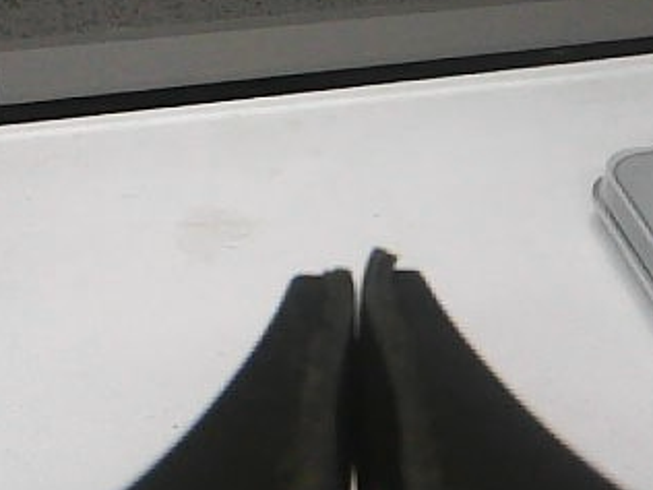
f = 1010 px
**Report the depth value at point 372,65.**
25.1 inches

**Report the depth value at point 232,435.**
3.4 inches

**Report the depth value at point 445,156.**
22.6 inches

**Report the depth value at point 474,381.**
3.7 inches

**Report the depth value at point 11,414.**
17.2 inches

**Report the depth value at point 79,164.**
22.8 inches

